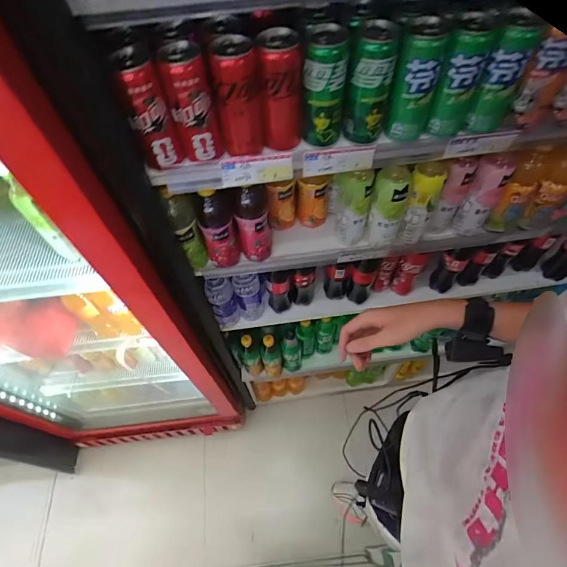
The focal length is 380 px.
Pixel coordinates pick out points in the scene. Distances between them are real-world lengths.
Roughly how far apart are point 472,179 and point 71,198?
617 millimetres

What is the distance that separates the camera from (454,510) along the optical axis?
0.386m

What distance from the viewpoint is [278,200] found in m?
0.720

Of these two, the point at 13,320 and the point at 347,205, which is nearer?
the point at 347,205

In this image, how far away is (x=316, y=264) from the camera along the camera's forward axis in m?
0.780

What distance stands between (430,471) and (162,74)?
584 millimetres

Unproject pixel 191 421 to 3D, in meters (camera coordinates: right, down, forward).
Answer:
(-0.347, 0.521, 1.425)

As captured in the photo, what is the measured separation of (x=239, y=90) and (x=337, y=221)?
1.056ft

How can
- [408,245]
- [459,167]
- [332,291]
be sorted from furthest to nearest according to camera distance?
[332,291] > [408,245] > [459,167]

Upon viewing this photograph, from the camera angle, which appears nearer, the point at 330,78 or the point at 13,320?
the point at 330,78

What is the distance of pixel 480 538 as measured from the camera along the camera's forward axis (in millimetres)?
307

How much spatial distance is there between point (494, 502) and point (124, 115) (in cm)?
56.4

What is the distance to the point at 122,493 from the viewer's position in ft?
5.221

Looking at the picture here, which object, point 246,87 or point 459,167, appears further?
point 459,167

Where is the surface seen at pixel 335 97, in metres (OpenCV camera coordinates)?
(0.068, -0.245, 0.497)

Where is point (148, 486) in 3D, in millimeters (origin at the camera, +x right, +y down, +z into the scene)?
(-591, 886, 1646)

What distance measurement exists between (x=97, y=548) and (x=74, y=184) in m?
1.623

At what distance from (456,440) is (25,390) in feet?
3.987

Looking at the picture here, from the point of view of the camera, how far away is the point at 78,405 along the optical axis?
129.9 cm

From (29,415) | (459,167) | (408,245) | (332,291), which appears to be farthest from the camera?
(29,415)

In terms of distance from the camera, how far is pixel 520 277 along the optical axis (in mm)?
1013

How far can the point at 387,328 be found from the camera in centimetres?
54.3

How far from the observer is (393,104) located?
1.669 ft
